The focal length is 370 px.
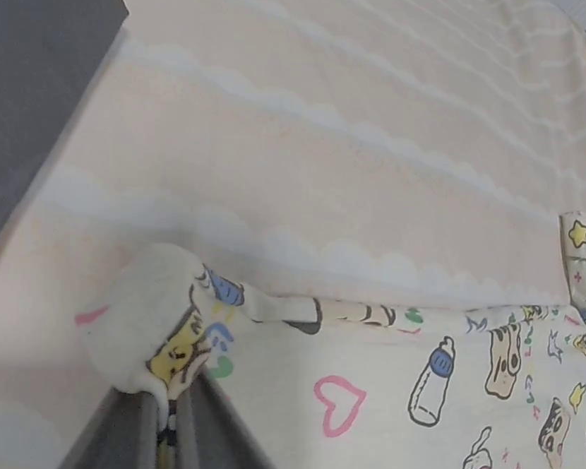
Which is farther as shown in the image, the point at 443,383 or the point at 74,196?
the point at 443,383

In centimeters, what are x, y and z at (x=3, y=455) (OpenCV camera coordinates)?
(-7.0, 6.4, 7.1)

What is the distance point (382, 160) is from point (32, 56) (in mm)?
181

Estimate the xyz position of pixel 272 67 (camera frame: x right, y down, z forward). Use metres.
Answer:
(-0.007, -0.090, 0.189)

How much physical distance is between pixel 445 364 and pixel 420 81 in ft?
0.69

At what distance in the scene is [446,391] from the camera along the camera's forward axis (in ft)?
0.56

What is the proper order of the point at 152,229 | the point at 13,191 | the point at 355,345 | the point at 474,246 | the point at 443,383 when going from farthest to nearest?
the point at 474,246, the point at 443,383, the point at 355,345, the point at 152,229, the point at 13,191

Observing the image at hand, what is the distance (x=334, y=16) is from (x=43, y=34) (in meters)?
0.22

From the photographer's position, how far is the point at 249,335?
0.403 feet

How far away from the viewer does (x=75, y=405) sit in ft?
0.28

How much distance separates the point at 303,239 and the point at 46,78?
0.387 feet

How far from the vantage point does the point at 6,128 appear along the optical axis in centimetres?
8.6

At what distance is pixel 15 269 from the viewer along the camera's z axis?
88mm

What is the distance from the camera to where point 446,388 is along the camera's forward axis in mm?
170

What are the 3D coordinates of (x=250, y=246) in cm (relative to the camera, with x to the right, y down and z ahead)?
(-1.6, 0.5, 14.0)

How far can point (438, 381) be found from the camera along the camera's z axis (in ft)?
0.55

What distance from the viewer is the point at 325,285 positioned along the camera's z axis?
6.03 inches

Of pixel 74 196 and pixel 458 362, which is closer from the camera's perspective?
pixel 74 196

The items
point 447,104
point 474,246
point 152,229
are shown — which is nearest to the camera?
point 152,229

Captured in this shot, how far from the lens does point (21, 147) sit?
9.2cm

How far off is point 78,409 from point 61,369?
0.01m

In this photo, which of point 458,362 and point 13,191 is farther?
point 458,362

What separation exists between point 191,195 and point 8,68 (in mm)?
80
